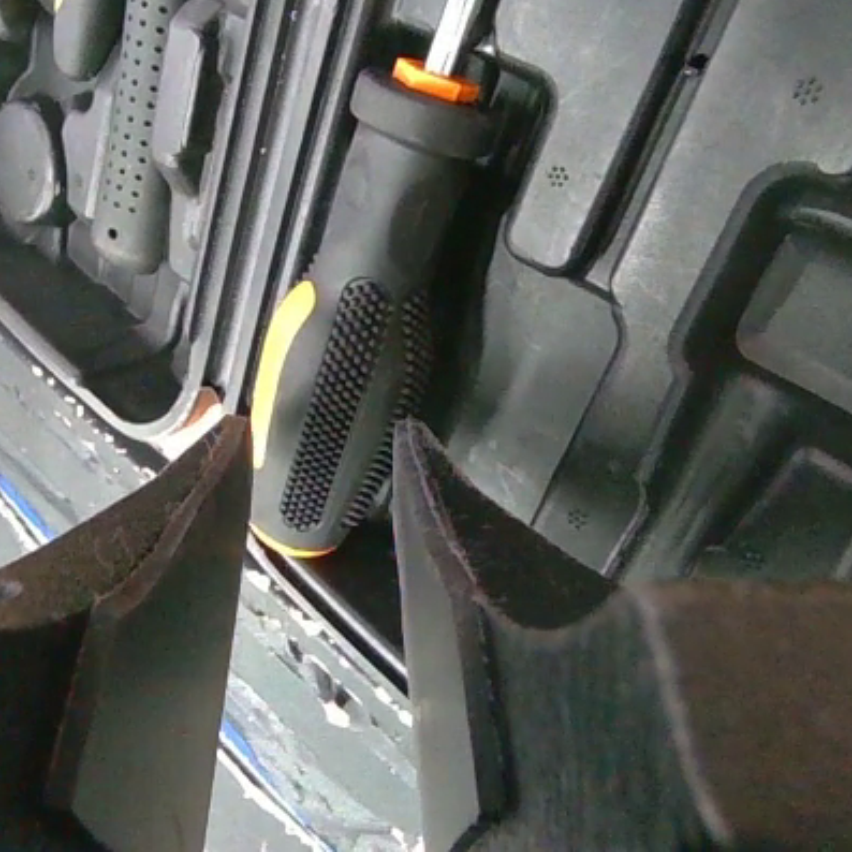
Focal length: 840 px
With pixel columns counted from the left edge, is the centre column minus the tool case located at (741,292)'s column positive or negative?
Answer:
negative
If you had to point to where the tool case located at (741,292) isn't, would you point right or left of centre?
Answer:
left
